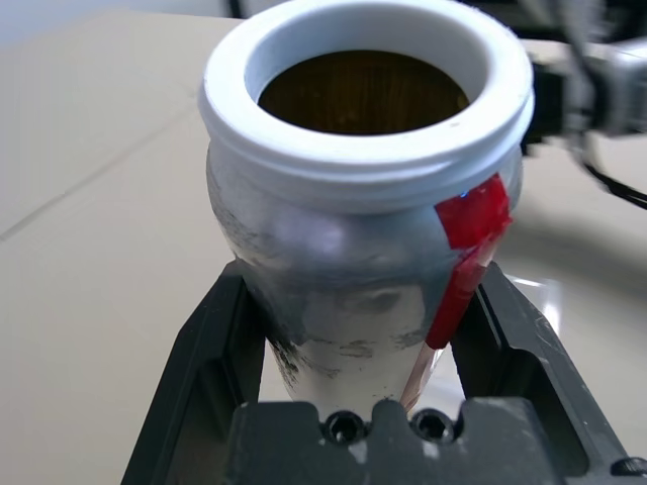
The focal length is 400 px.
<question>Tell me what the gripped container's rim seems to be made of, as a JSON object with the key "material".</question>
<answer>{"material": "plastic"}</answer>
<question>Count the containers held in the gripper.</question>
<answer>Just one</answer>
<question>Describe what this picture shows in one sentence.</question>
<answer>A black gripper holds an open silver container with a white rim and a strip of red tape on its side, above a pale beige surface.</answer>
<question>Quick one: depth of the bottle @ (364, 212), in centimetres? Digits only.</question>
<answer>5.8</answer>
